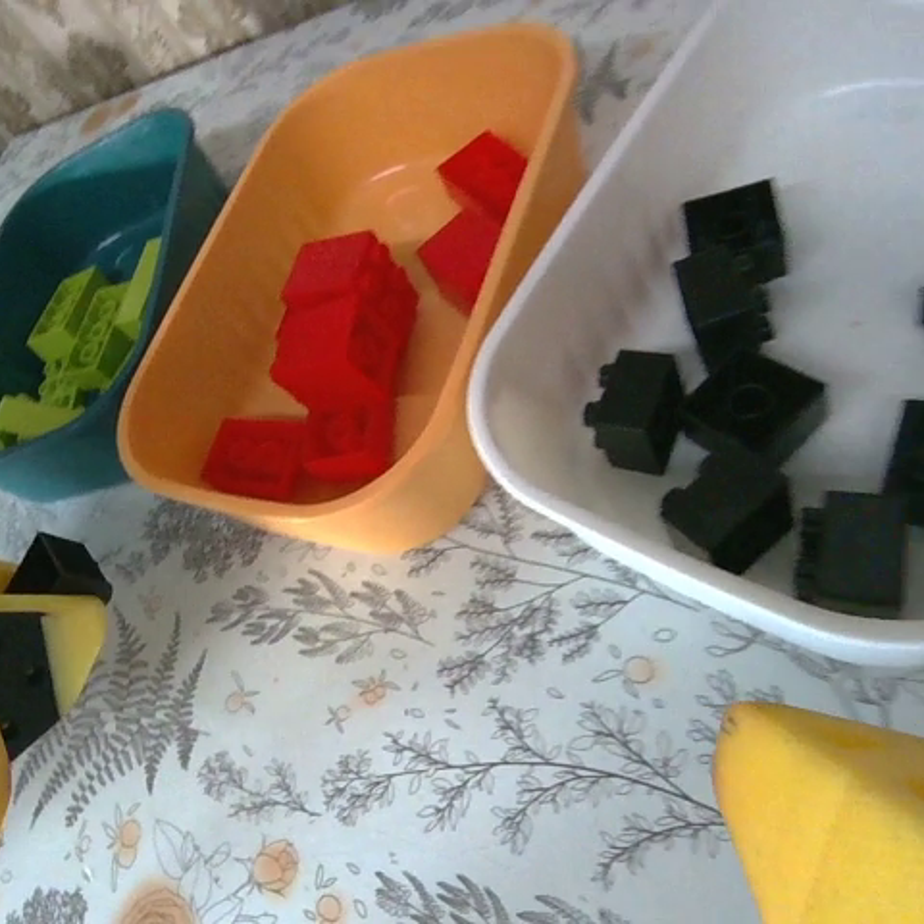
Query: Sideways adjustment for the narrow lime brick at pixel [52, 337]? Report lengths in inches.
Result: Left: 7.1 in
Query: Sighting down the gripper, is the orange tub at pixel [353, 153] within 1 in of that line? Answer yes or no.
Result: No
Query: The narrow lime brick at pixel [52, 337] — how far ahead of the fingertips along the approach axis? Report lengths in inches.
Result: Approximately 14.9 in
